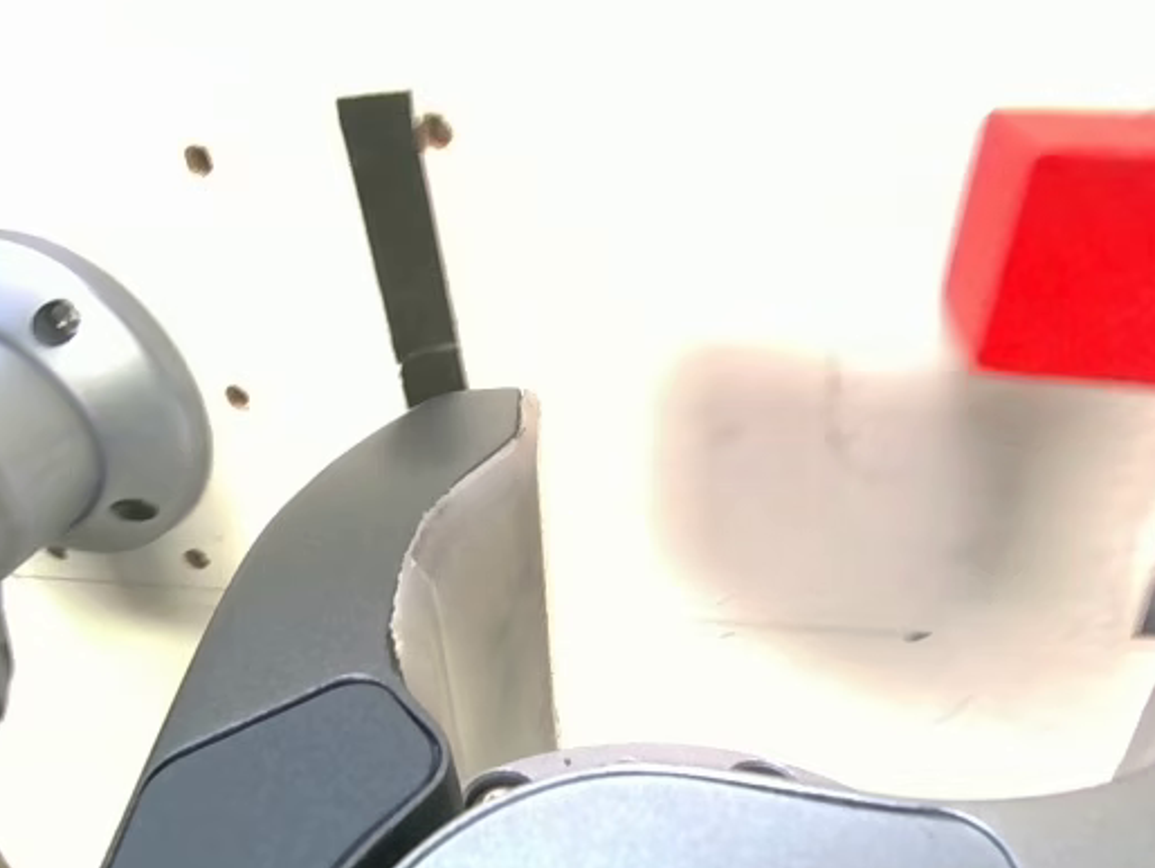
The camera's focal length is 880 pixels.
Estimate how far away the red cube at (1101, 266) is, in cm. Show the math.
Actual size: about 4.8 cm
Endpoints: (1093, 380), (1114, 114)
Apparent size = sqrt((1114 - 1093)^2 + (380 - 114)^2) = 267 px
Depth = focal length * actual size / apparent size = 880 * 4.8 / 267 = 15.8 cm
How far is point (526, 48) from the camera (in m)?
0.187
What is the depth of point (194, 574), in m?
0.300
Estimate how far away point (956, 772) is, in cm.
26.4
